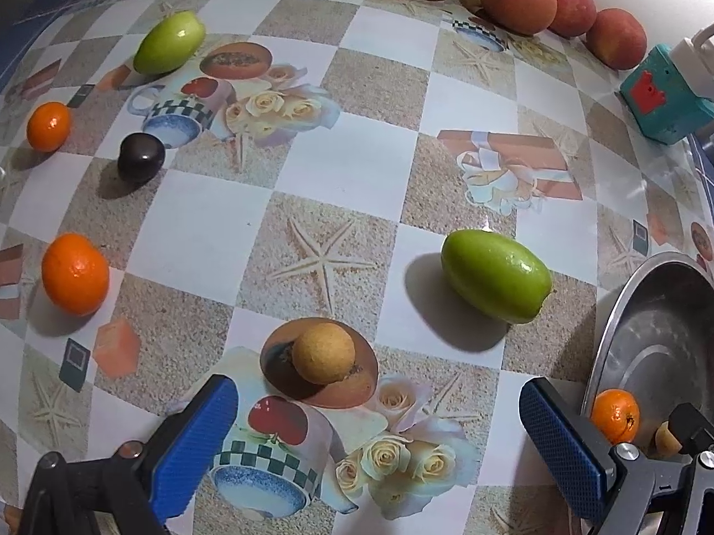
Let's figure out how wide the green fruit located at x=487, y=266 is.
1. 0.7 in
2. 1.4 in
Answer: 2. 1.4 in
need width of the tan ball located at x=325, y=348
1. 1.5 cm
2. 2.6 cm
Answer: 2. 2.6 cm
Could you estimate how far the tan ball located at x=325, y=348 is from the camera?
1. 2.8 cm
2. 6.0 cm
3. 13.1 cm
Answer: 3. 13.1 cm
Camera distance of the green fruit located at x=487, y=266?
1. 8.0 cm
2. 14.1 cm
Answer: 2. 14.1 cm
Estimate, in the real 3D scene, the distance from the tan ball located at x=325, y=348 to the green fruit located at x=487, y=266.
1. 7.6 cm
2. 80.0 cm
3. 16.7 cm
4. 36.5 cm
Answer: 1. 7.6 cm
